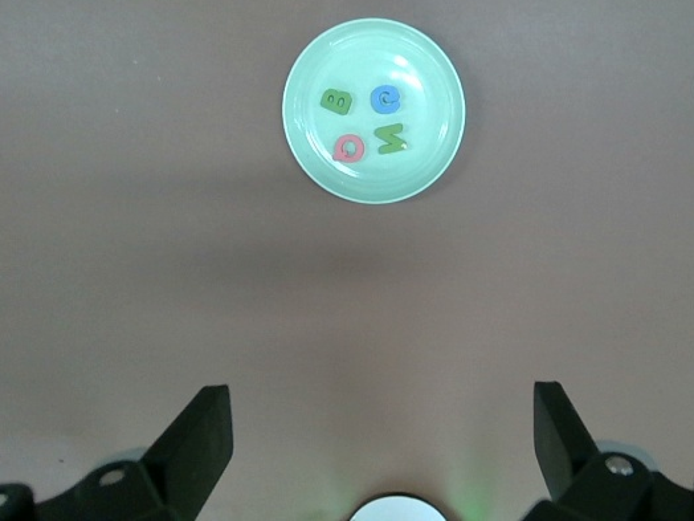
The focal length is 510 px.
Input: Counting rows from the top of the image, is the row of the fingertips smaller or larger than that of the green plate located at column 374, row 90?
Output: larger
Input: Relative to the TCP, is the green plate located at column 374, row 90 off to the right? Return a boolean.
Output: false
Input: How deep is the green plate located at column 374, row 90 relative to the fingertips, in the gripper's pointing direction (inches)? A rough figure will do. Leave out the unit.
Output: 17
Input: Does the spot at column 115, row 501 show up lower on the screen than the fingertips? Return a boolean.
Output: true
